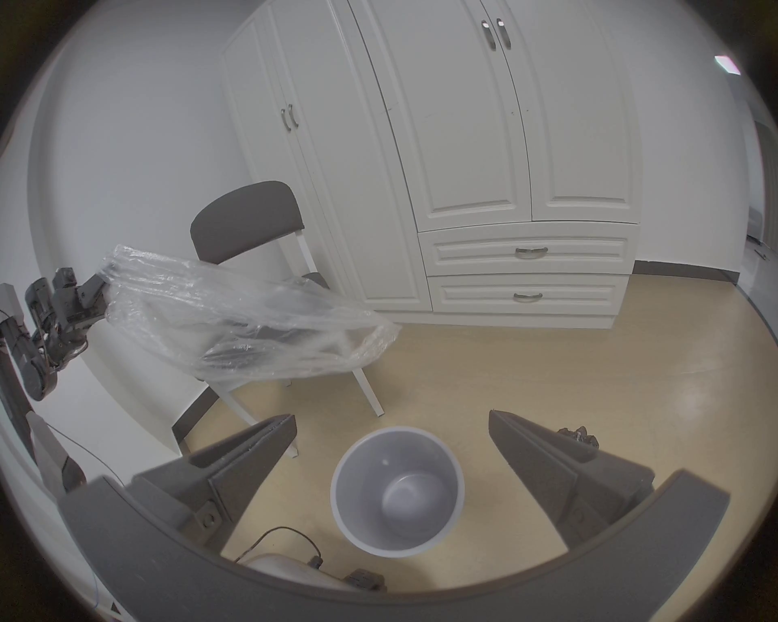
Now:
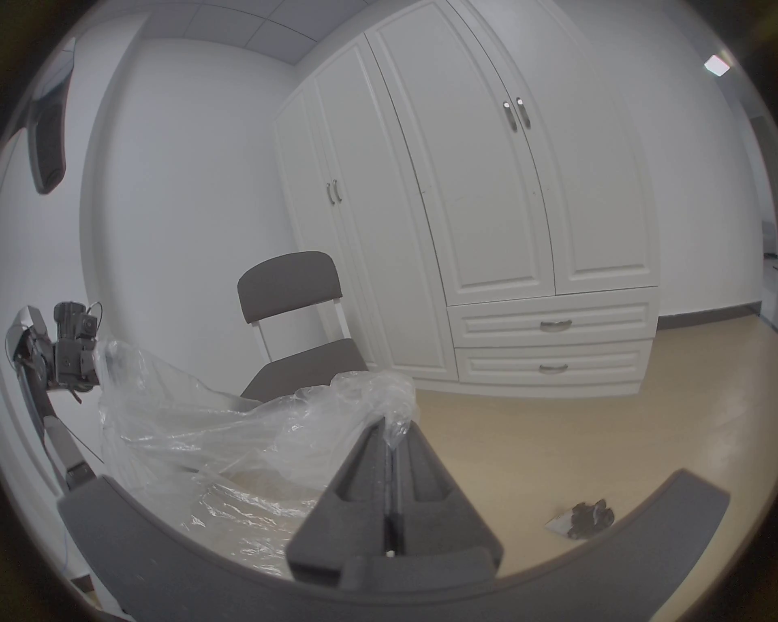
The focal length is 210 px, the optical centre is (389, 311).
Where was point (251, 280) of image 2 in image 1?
[205, 221]
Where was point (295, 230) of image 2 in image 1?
[250, 166]
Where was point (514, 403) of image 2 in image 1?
[487, 332]
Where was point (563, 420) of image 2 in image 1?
[536, 349]
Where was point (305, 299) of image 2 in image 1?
[264, 234]
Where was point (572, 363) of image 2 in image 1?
[546, 293]
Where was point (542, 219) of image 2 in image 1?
[520, 141]
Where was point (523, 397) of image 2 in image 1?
[497, 326]
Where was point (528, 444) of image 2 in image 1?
[503, 371]
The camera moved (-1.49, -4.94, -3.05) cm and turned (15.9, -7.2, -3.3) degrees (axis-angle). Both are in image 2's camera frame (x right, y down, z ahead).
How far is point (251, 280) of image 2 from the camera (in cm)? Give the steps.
Same point in image 1: (205, 221)
Lens distortion: too large to triangulate
Depth by eye ≈ 68.6 cm
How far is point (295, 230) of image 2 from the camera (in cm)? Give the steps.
Same point in image 1: (250, 166)
Lens distortion: too large to triangulate
Depth by eye ≈ 111.7 cm
